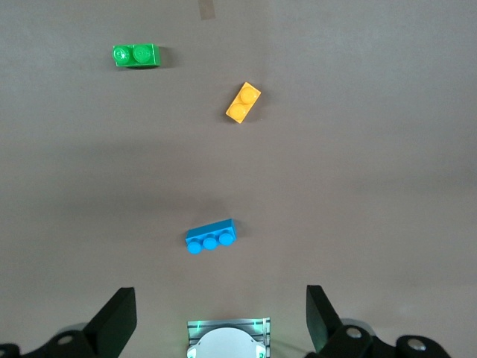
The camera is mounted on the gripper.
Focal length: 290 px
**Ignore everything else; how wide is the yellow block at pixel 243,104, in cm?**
3.2 cm

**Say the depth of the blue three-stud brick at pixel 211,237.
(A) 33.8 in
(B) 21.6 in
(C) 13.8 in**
(B)

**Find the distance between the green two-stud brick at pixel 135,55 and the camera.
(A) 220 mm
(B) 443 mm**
(B)

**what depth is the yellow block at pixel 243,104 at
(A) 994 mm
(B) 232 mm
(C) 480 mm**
(C)

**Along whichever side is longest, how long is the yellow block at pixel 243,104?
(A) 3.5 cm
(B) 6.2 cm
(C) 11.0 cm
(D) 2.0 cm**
(B)

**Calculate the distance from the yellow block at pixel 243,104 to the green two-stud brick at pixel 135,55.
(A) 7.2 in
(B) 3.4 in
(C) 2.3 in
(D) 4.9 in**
(A)

